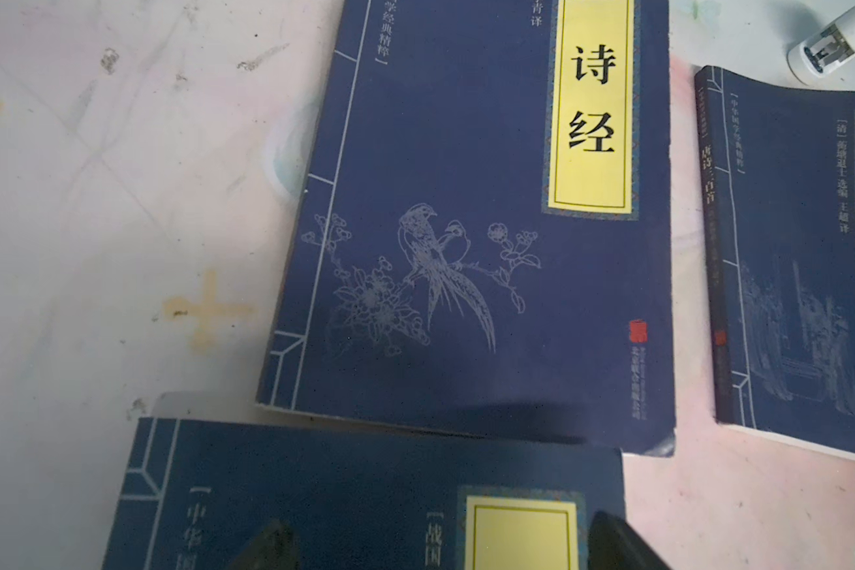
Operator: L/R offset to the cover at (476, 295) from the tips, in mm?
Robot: 11 millimetres to the right
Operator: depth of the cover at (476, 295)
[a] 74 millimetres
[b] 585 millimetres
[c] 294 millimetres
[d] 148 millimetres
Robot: [d]
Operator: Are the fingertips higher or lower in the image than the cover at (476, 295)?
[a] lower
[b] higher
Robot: [a]
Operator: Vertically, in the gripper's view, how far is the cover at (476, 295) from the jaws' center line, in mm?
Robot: 15 millimetres up
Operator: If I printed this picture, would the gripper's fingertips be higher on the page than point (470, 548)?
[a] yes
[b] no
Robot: [a]
